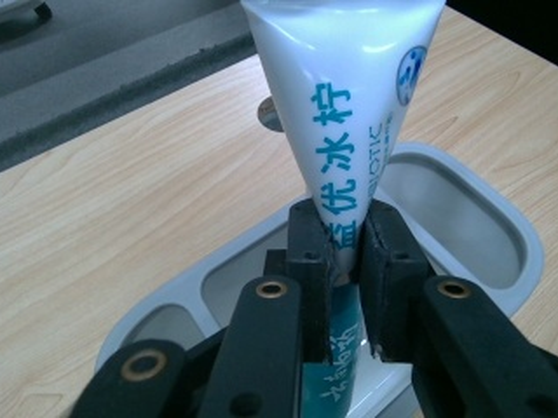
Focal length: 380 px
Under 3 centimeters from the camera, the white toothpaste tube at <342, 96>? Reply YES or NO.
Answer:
NO
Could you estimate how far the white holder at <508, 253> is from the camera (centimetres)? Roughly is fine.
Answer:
14 centimeters.
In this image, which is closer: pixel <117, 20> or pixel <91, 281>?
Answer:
I'd say pixel <91, 281>.
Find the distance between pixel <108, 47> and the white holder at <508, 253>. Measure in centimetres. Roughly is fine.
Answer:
It comes to 157 centimeters.
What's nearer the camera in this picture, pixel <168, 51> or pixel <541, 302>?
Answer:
The nearer one is pixel <541, 302>.
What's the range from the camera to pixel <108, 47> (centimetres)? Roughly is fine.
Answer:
It's 141 centimeters away.
